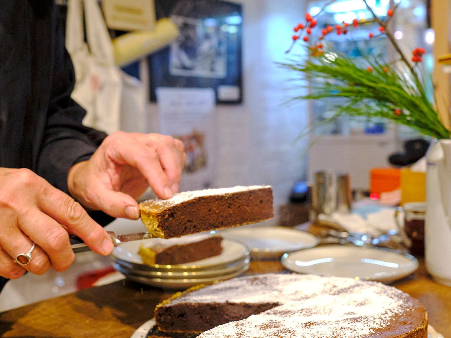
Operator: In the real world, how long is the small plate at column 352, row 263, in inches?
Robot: 7.7 inches
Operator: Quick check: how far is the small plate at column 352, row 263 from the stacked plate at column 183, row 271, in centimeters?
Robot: 25.8 centimeters
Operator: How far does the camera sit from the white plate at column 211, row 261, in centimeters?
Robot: 92.0 centimeters
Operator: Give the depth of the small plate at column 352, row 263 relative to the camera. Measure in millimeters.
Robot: 992 millimeters
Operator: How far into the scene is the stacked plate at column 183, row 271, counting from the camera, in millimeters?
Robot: 886 millimeters
